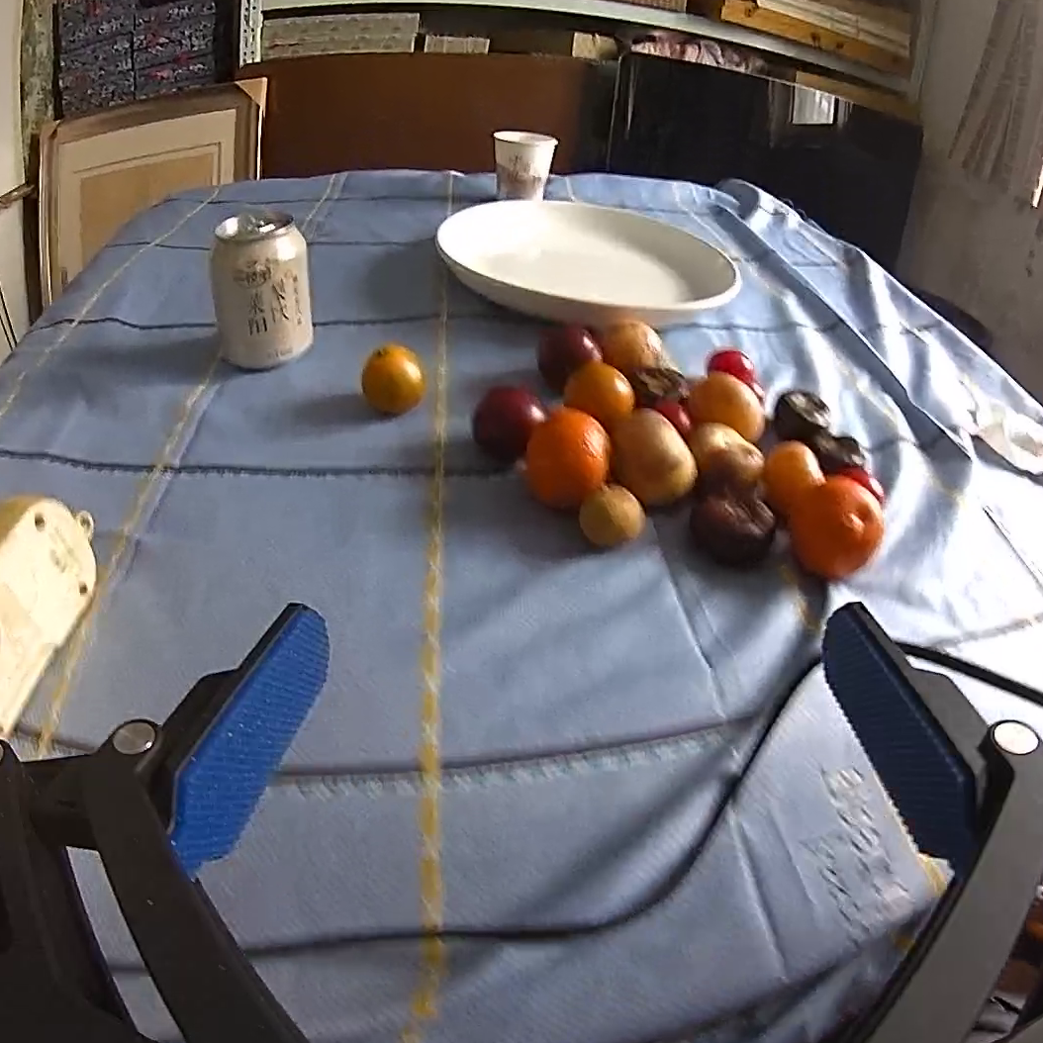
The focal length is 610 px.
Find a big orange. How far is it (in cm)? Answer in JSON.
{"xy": [569, 447], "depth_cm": 27.2}
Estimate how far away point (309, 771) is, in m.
0.160
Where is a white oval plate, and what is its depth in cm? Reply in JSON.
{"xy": [558, 260], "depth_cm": 53.4}
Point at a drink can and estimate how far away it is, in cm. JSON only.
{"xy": [261, 251], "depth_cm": 31.1}
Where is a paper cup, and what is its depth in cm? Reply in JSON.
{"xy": [524, 157], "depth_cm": 63.8}
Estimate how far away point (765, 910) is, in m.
0.129
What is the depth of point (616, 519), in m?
0.264
